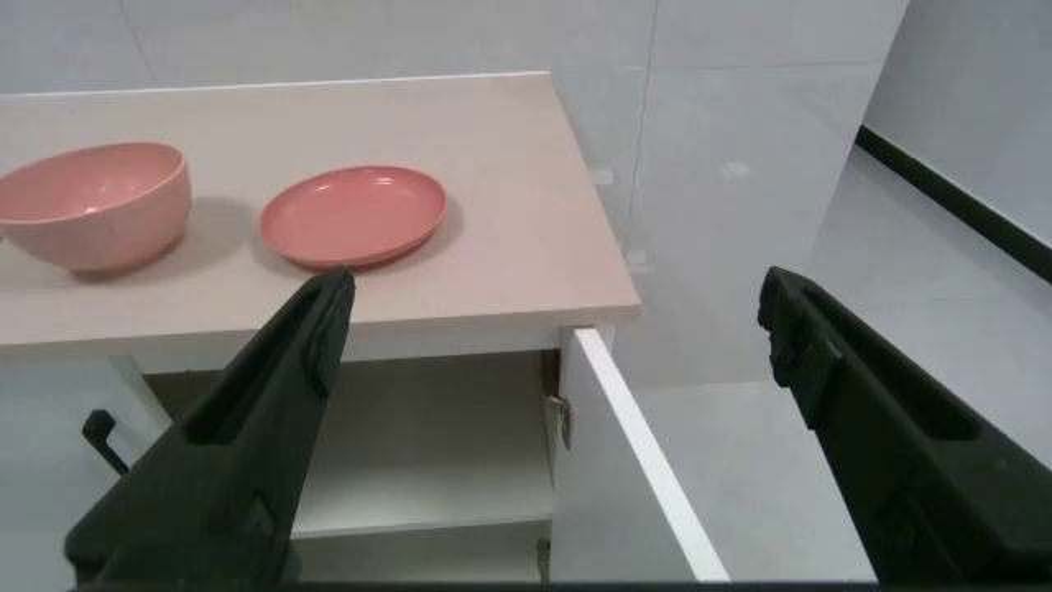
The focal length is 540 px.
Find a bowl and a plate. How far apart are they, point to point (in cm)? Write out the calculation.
Bowl: pixel (89, 191), depth ≈ 48.5 cm
Plate: pixel (355, 214), depth ≈ 51.6 cm
Gap across the image ≈ 23.3 cm
Depth gap = 51.6 - 48.5 = 3.1 cm
Distance = sqrt(gap across the image^2 + depth gap^2) = sqrt(23.3^2 + 3.1^2) = 23.5 cm
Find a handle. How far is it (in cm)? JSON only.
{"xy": [101, 421], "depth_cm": 45.2}
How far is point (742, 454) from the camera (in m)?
1.153
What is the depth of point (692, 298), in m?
1.208
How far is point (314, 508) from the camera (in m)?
0.662
